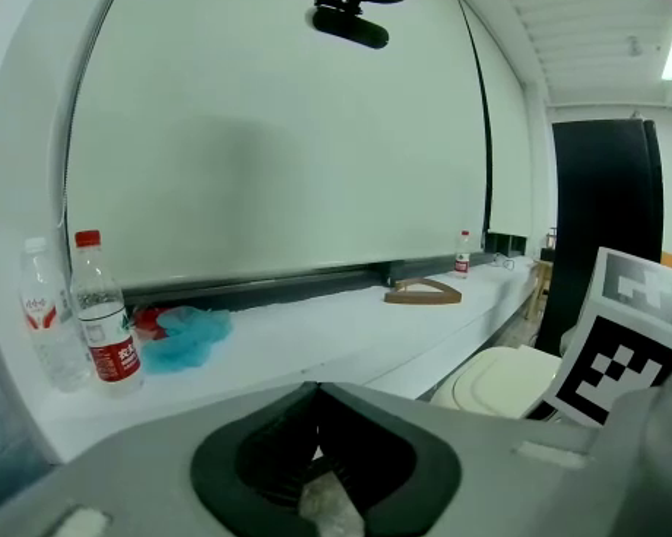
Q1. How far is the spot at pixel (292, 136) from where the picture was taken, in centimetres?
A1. 46.0 centimetres

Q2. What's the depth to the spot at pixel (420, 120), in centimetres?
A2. 71.6 centimetres

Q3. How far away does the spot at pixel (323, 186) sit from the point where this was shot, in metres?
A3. 0.531 metres

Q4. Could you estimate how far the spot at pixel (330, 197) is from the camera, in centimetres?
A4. 54.9 centimetres

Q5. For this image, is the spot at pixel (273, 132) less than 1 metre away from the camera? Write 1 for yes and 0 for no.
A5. 1

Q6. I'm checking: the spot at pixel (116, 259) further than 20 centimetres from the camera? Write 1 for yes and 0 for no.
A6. 1

